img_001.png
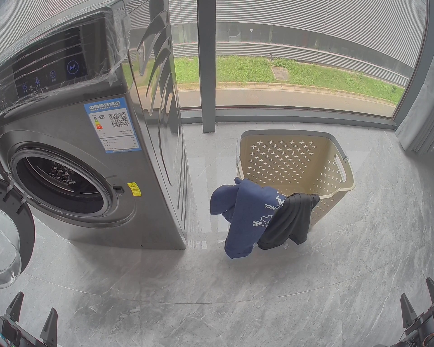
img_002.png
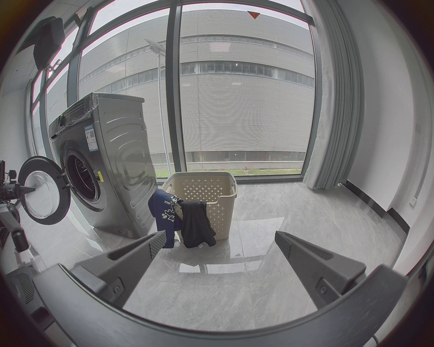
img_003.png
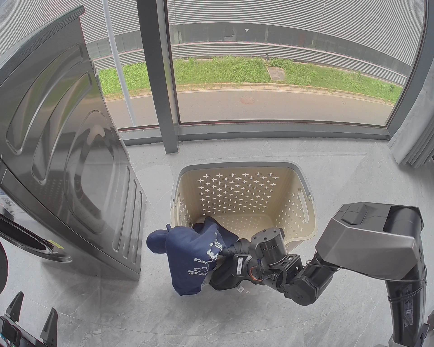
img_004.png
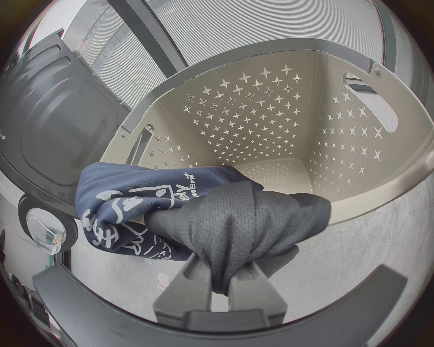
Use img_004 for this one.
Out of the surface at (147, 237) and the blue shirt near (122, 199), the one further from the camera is the surface at (147, 237).
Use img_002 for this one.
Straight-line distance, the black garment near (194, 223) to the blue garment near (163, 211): fifteen centimetres.
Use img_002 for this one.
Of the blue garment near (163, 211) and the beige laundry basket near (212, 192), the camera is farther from the beige laundry basket.
